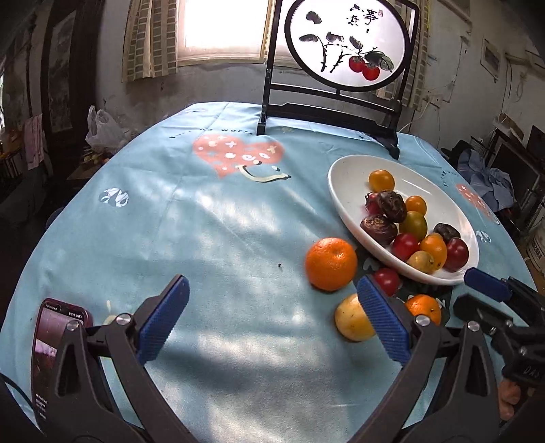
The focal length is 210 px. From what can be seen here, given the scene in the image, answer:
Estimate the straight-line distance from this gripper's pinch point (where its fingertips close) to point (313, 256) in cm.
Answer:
4.9

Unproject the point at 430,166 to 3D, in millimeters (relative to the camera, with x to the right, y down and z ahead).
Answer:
(428, -135, 439)

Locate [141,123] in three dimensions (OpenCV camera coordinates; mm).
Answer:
(-808, -571, 1011)

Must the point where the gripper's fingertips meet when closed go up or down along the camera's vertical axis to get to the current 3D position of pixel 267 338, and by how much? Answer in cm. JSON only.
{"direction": "down", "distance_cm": 5.6}

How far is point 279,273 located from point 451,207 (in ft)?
1.06

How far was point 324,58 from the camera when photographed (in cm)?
38.2

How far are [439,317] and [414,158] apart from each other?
0.47 m

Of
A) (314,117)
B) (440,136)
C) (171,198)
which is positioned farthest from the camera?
(440,136)

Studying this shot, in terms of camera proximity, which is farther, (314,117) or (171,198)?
(314,117)

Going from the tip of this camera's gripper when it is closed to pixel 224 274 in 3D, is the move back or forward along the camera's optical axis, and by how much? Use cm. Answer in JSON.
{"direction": "forward", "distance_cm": 4.3}

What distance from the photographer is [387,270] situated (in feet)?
0.55

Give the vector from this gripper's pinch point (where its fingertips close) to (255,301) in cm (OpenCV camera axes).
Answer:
(-1.4, 3.4, 2.9)

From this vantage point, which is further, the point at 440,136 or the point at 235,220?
the point at 440,136

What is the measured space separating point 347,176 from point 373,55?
344mm

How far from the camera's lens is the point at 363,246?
0.21 meters

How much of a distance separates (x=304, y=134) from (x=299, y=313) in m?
0.39

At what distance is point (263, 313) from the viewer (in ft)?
0.50

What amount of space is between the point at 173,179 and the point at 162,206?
0.06 m

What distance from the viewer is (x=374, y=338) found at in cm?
13.9

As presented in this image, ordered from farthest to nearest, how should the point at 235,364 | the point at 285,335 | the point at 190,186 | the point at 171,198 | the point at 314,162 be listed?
the point at 314,162 → the point at 190,186 → the point at 171,198 → the point at 285,335 → the point at 235,364

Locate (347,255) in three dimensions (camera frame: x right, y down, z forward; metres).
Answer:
(0.061, 0.033, 0.163)

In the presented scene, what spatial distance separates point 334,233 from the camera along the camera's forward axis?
22.2cm

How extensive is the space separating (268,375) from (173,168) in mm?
281

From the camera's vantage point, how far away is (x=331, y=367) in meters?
0.12

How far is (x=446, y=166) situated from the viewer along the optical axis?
46.2 cm

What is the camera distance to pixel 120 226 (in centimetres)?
18.9

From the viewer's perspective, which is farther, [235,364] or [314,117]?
[314,117]
